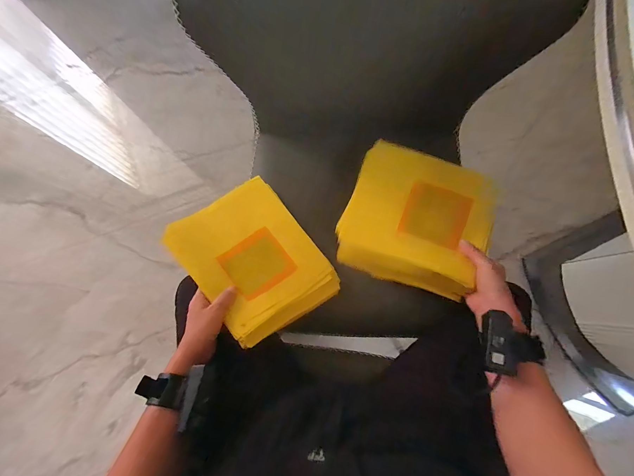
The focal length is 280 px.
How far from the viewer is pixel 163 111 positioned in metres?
1.15

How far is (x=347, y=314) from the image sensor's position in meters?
0.52

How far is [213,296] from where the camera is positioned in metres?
0.43

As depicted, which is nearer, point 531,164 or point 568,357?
point 568,357

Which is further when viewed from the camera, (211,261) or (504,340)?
(211,261)

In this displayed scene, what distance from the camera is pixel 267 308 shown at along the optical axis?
17.41 inches

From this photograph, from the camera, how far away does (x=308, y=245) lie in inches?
19.70

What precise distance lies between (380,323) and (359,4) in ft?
1.78

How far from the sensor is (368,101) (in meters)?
0.55

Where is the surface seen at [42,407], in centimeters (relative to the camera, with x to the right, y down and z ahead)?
(-89.9, 55.5, 90.7)

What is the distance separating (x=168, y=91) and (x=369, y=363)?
1.26 metres

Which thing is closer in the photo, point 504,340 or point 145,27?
point 504,340

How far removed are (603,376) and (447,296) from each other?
82.7 centimetres

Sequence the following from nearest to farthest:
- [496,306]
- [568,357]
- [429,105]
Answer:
[496,306] < [429,105] < [568,357]

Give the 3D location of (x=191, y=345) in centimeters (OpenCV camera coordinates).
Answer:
(-17.1, 14.6, 37.8)

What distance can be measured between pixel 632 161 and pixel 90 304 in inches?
50.71

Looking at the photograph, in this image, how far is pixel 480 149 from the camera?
0.96 meters

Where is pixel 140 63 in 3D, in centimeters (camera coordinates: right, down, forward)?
(-77.9, -76.9, 122.1)

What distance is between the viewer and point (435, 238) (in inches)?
18.61

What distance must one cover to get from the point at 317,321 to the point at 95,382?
36.08 inches

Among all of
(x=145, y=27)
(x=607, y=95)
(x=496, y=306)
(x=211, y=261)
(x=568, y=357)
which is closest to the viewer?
(x=607, y=95)

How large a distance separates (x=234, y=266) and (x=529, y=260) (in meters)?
1.00

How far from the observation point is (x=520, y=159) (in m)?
1.09
